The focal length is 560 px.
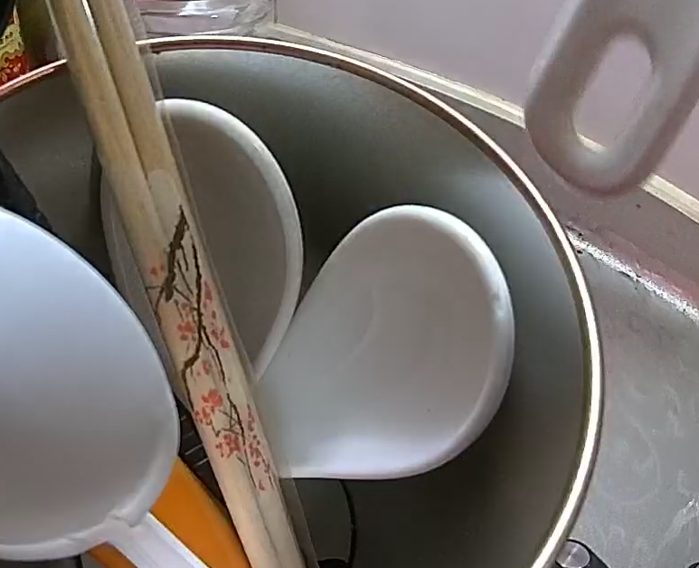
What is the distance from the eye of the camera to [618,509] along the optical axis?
0.194 metres

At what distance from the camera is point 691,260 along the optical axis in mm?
273

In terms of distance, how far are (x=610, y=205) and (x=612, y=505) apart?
16.0 cm

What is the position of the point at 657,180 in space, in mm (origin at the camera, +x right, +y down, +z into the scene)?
(174, -54, 271)

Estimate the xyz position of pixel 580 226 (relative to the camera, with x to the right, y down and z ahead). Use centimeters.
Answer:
(13.4, -3.2, 29.9)

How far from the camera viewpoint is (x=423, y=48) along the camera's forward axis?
30.2 centimetres

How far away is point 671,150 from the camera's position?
259mm

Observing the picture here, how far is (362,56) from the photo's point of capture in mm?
318

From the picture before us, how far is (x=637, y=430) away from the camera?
221mm

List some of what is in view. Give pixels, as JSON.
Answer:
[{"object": "steel utensil holder", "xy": [584, 303]}]

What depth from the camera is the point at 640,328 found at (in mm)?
264

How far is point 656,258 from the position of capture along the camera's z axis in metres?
0.286
